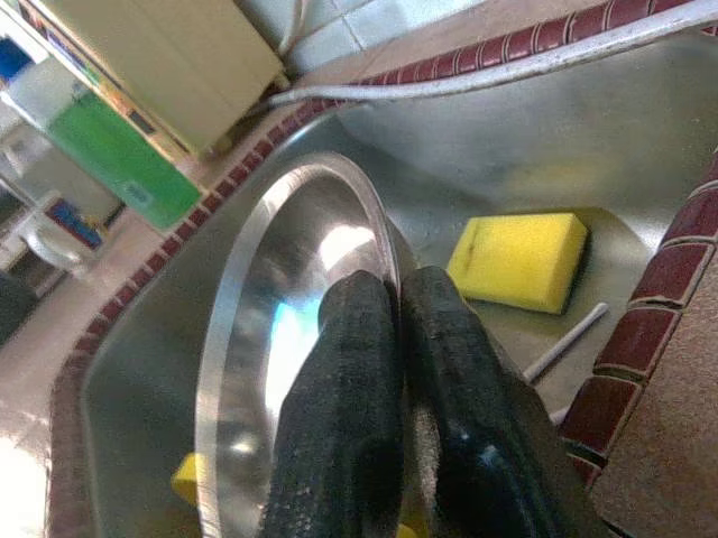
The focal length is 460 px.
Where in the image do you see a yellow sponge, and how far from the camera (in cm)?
(518, 259), 30.7 cm

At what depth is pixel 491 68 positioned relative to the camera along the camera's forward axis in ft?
0.780

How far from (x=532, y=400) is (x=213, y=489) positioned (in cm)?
17.1

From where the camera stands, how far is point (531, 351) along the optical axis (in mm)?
284

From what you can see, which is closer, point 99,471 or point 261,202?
point 261,202

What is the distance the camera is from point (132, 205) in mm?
441

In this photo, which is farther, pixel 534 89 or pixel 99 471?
pixel 99 471

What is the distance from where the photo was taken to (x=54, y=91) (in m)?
0.387

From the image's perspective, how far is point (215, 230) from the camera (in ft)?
1.452

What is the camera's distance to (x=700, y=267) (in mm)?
113

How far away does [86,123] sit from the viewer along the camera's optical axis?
402mm

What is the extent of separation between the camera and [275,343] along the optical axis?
0.702 feet

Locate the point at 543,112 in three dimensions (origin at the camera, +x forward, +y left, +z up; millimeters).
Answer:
(231, -96, 77)

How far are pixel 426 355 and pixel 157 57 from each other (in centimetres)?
48.9

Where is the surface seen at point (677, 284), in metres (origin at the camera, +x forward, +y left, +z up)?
(0.115, -0.082, -0.006)

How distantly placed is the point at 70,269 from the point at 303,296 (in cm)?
52.0

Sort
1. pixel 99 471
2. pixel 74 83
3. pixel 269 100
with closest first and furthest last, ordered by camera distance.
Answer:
pixel 99 471, pixel 74 83, pixel 269 100

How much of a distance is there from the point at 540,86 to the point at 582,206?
3.48 inches
